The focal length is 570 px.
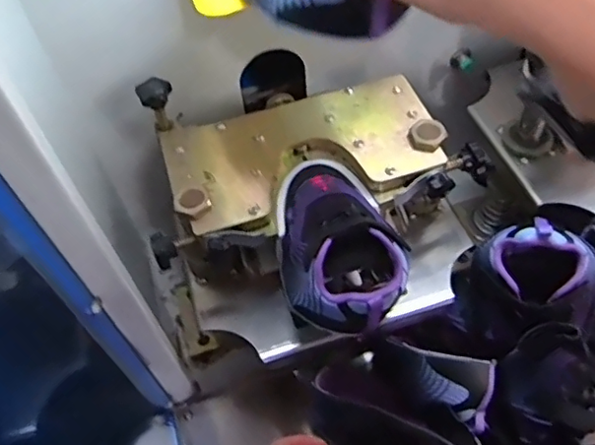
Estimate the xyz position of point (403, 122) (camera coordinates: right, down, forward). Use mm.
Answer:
(113, -107, 604)

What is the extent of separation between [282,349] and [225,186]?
175mm

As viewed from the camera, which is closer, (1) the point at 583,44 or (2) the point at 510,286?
(1) the point at 583,44

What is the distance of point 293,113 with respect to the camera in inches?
24.33

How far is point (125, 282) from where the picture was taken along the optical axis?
1.505 ft

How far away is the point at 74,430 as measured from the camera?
2.122 feet

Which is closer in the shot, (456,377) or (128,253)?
(456,377)

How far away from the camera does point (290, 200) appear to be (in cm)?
57.3

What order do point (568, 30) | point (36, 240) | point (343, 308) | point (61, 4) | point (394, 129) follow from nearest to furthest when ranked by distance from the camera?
point (568, 30) → point (36, 240) → point (343, 308) → point (61, 4) → point (394, 129)

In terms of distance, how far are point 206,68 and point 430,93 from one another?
1.018ft

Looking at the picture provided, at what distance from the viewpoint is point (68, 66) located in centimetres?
56.8

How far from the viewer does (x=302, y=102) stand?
62.9 cm

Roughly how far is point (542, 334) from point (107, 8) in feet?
1.77

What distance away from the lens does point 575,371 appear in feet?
1.92

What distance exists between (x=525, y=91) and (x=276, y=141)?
0.28 meters

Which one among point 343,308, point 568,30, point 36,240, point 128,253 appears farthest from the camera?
point 128,253

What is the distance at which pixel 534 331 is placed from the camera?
58.4 centimetres

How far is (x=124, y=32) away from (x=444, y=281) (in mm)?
424

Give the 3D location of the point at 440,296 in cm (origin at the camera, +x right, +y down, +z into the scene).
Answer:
(15.3, 8.0, 60.5)

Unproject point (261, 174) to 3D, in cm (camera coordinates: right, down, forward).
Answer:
(-3.7, -4.9, 57.9)

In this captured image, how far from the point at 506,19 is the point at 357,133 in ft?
1.02

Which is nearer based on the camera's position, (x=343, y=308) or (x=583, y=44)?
(x=583, y=44)

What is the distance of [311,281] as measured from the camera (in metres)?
0.48
